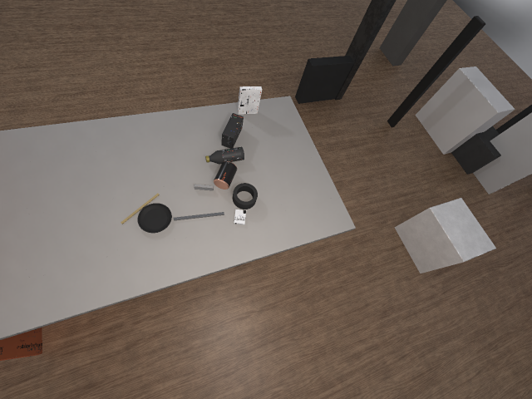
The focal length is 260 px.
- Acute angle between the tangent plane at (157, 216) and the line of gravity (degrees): 90°
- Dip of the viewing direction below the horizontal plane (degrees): 62°
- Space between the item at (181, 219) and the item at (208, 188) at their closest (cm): 11.1 cm
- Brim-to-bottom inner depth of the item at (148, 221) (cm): 1.2 cm
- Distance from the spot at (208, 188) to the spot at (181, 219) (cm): 17.5 cm
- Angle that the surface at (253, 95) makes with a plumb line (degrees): 0°
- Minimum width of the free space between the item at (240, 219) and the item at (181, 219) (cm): 4.6 cm
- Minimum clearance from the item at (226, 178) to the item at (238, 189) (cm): 2.5 cm
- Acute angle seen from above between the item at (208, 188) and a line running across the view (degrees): 0°
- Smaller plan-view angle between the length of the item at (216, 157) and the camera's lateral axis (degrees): 18°
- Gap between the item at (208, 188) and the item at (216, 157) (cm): 11.8 cm
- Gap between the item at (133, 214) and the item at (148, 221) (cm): 1.3 cm
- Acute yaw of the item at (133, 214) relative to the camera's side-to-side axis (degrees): 51°
